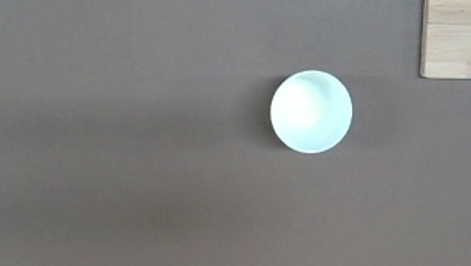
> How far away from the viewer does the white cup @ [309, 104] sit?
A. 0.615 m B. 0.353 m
A
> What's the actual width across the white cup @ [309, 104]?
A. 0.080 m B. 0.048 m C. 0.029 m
A
